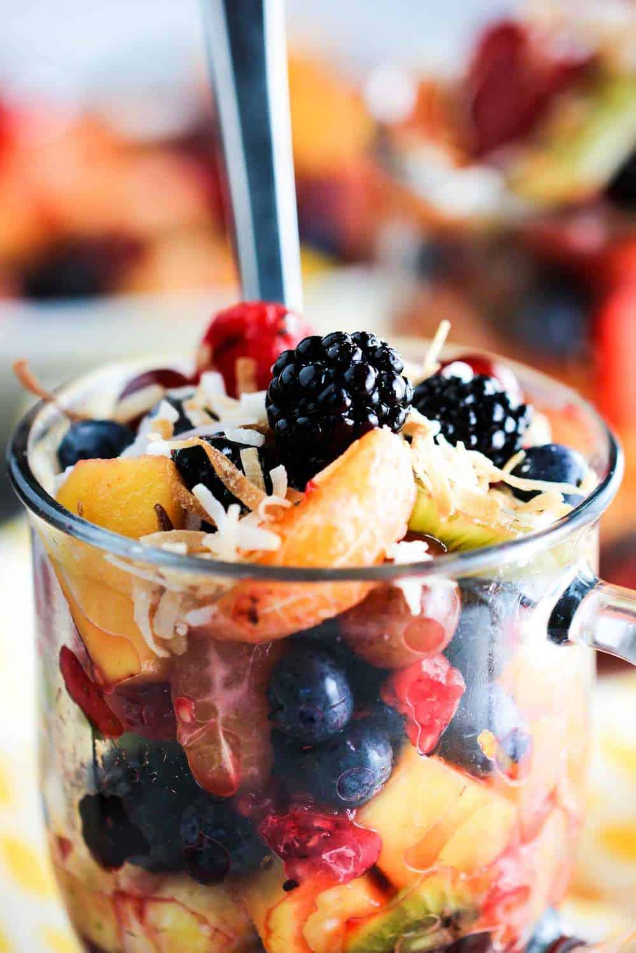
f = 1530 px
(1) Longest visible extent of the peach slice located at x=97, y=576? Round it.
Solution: 3 cm
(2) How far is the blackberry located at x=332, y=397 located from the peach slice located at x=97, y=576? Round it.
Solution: 4 cm
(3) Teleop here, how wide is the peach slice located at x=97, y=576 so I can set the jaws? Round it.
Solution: 2 cm
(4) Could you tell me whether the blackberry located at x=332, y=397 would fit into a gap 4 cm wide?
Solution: yep
